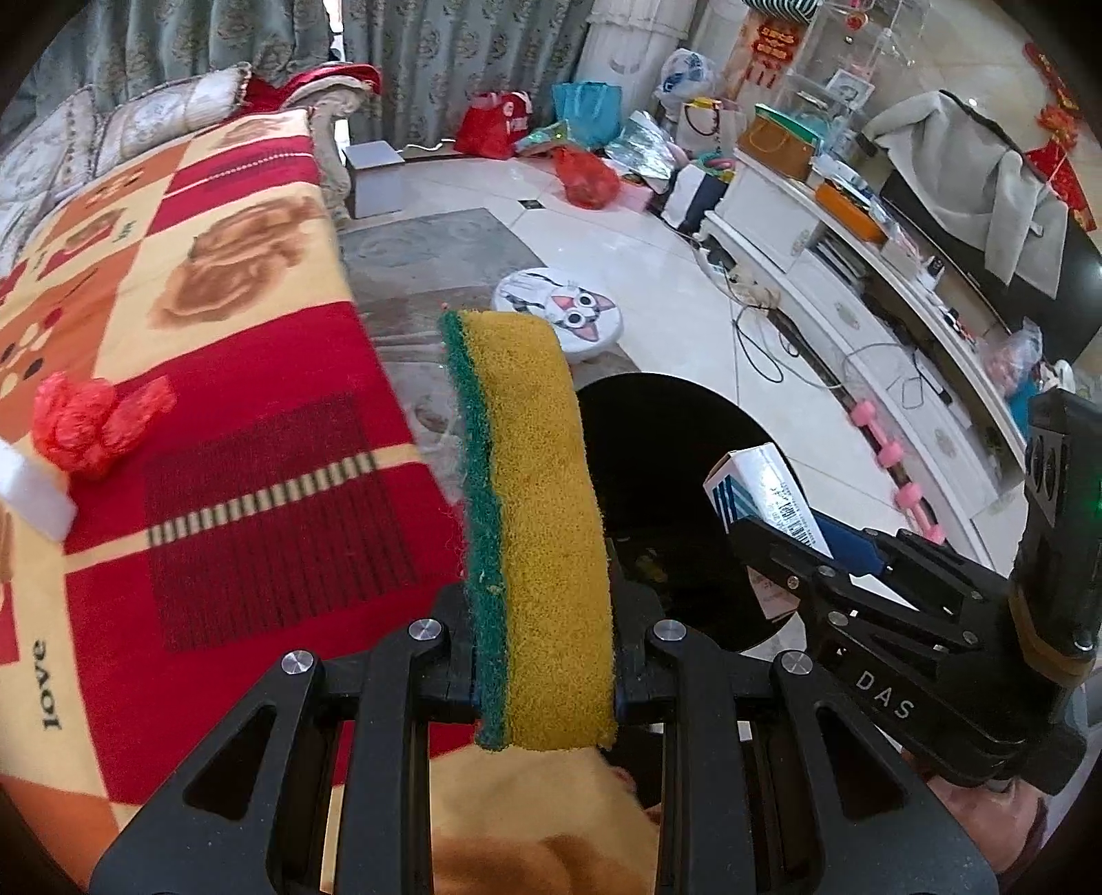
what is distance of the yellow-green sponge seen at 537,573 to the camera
7 cm from the camera.

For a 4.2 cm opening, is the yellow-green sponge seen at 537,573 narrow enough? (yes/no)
yes

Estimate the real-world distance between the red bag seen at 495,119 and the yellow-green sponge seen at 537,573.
About 211 cm apart.

